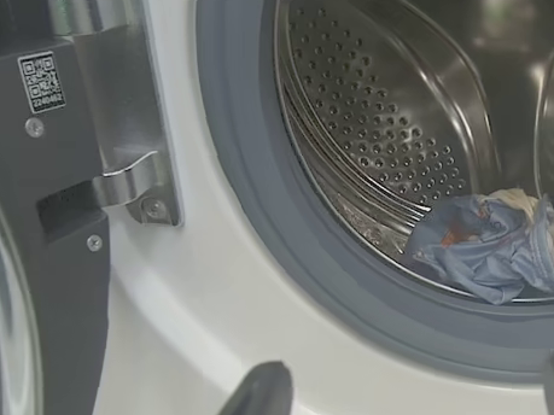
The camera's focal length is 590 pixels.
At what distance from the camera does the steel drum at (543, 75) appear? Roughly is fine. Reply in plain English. The steel drum at (543, 75) sits about 0.60 m away.
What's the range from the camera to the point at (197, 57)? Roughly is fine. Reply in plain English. The camera is 0.31 m from the point at (197, 57).
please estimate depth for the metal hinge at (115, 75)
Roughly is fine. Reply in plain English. Depth: 0.31 m.
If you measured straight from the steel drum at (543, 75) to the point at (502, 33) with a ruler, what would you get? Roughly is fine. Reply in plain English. Estimated: 0.06 m.
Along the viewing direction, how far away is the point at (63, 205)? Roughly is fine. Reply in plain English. 0.30 m, roughly.
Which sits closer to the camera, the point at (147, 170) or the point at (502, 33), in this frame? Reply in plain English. I'd say the point at (147, 170).
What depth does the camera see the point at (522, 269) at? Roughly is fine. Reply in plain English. 0.37 m, roughly.
